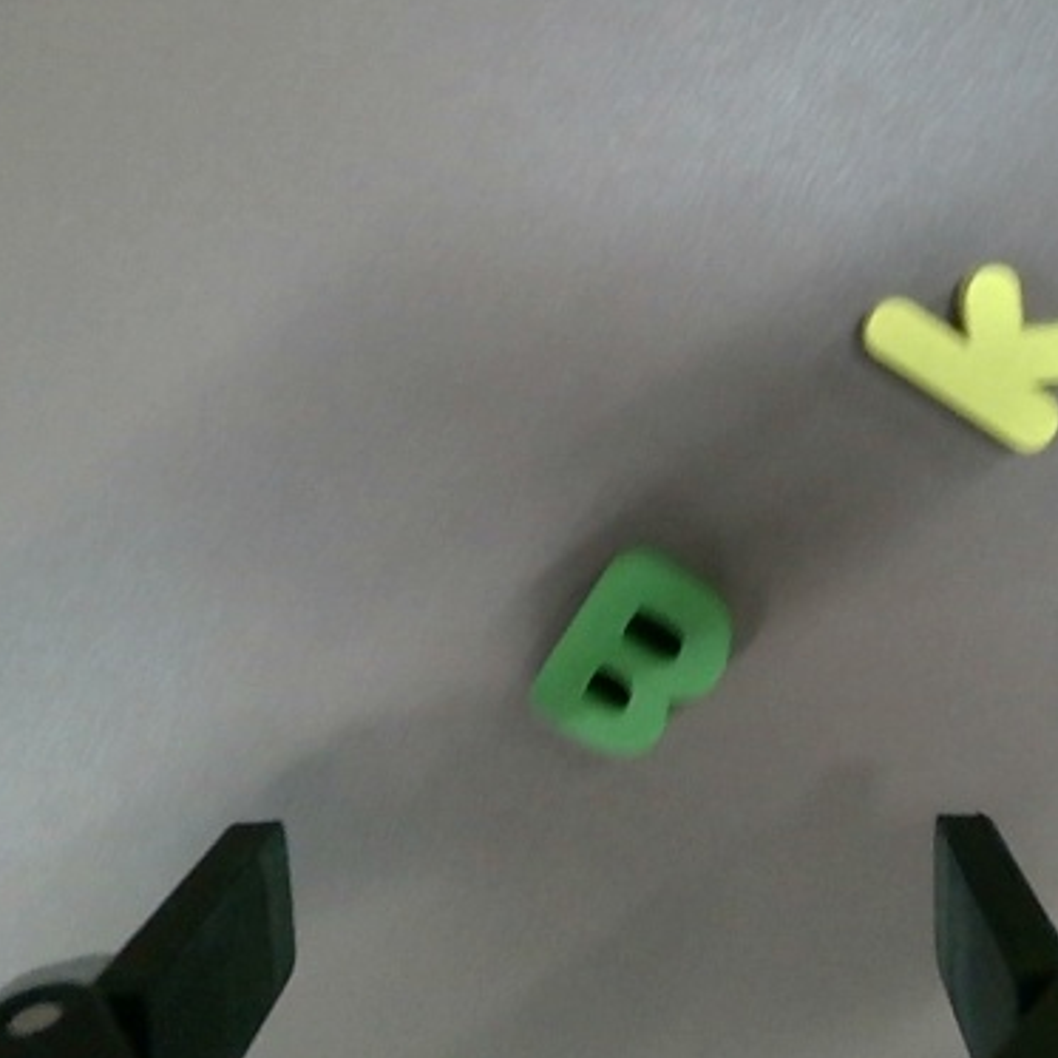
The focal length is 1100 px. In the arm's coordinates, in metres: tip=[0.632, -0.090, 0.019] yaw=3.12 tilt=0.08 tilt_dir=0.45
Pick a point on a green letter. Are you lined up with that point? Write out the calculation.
Green letter: at (645, 645)
Where the gripper would land: (631, 766)
Gap right in the picture ≈ 0.004 m
Gap up in the picture ≈ 0.023 m
Picture right, in the arm's axes = (cos(yaw), sin(yaw)) = (cos(3.12), sin(3.12)) = (-1.000, 0.022)
Picture up, in the arm's axes = (-sin(yaw), cos(yaw)) = (-0.022, -1.000)
Move = gap right × picture right + gap up × picture up = 0.004 × (-1.000, 0.022) + 0.023 × (-0.022, -1.000) = (-0.005, -0.023) m
Target = tip + move = (0.632, -0.090) + (-0.005, -0.023) = (0.627, -0.113) m
Distance to move = √((-0.005)² + (-0.023)²) = 0.024 m
Lined up (within 0.02 m)? 0.024 ≥ 0.02, so no
